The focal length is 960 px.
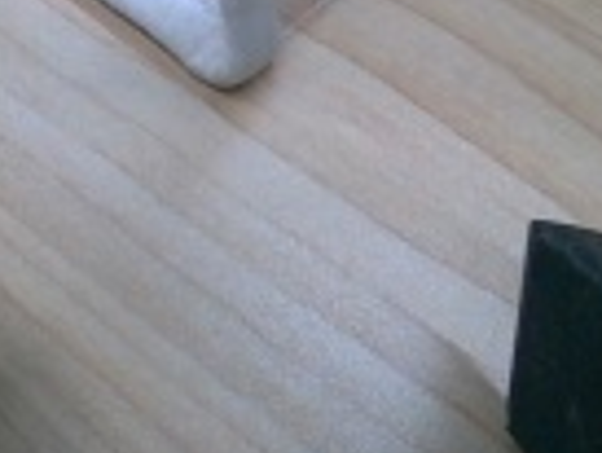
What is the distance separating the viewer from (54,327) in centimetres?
10.8

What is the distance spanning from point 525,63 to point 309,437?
0.207ft

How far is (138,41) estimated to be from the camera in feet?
0.43

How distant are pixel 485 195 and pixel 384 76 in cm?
2.2

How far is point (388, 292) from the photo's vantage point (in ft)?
0.38

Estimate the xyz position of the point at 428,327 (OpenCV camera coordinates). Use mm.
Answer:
(14, 12, 115)

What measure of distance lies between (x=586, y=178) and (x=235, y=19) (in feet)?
0.16

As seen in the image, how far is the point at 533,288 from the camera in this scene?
92 millimetres

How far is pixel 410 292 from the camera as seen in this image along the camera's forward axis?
117 millimetres

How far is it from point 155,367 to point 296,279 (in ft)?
0.07

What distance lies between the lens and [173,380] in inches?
4.21

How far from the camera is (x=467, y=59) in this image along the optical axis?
0.14 meters

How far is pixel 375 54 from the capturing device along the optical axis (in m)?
0.14

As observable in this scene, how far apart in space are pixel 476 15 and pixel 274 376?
6.4 cm

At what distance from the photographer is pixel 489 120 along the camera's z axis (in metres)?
0.13

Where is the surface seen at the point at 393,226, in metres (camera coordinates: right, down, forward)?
(0.011, 0.000, 0.122)

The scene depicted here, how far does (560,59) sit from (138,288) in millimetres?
69

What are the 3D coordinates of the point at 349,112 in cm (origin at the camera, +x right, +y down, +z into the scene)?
(0.6, -1.5, 13.0)
